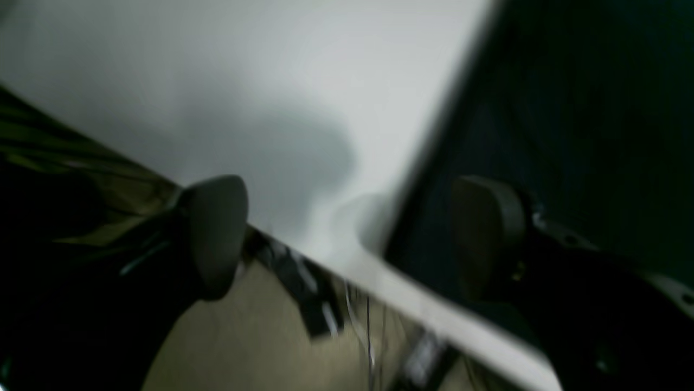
- The spot at (133, 124) from the spot at (382, 149), distance (inches)? Return JSON.
- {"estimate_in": 5.6}
- What distance separates the spot at (22, 92) from the camera (inches)? Return JSON.
- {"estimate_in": 6.6}
- Using depth, how far is the spot at (75, 101) from the spot at (158, 71) (inches)? Return JSON.
- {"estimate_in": 2.1}
- What distance separates the spot at (237, 234) from the camera (inches)? Return JSON.
- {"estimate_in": 3.6}
- Is the spot at (382, 149) less than 10 in from the camera? Return JSON.
- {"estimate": true}
- From where this photo was taken, how far away is the spot at (158, 71) (inches)? Return JSON.
- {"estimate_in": 6.5}
- Less than 10 in from the camera: is that where the spot at (676, 166) is? Return JSON.
- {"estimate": true}
- Give the depth of the spot at (133, 124) relative to the camera. Answer in inches. Return JSON.
- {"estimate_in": 6.6}
